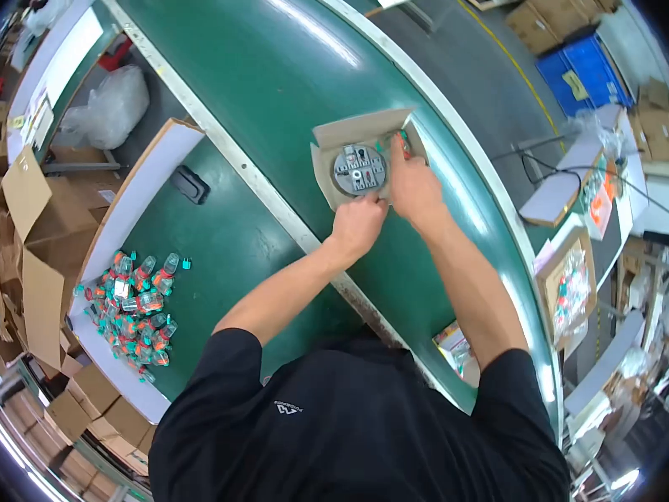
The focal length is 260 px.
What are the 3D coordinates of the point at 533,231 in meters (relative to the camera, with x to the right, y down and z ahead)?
(0.551, -0.050, 0.548)

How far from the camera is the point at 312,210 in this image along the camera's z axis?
1.774 ft

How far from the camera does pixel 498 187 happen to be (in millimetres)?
523

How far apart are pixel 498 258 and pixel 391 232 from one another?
12.89 inches

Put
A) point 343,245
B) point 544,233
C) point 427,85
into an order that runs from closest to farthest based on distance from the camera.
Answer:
point 343,245
point 427,85
point 544,233

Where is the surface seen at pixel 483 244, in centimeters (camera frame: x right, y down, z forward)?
(39.0, -1.6, 59.1)

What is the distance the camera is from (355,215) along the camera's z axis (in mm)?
418

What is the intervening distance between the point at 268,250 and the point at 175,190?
273mm

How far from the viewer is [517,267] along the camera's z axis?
59.1 cm

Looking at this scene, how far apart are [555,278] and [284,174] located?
2.798ft

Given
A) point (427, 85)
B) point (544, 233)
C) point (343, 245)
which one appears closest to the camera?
point (343, 245)

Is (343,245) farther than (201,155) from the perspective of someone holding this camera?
No

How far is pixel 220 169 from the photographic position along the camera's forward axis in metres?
0.508

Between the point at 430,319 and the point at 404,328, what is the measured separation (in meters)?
0.071

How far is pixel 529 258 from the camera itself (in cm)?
56.9

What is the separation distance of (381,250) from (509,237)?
35.8cm

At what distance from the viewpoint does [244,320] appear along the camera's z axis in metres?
0.347

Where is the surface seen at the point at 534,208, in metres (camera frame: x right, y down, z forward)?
(0.528, -0.109, 0.516)

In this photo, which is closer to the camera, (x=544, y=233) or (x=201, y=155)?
(x=201, y=155)

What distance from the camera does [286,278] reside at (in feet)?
1.255

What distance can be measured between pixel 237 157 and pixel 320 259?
305mm

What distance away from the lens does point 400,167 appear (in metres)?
0.397

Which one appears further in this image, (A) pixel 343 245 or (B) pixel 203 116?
(B) pixel 203 116
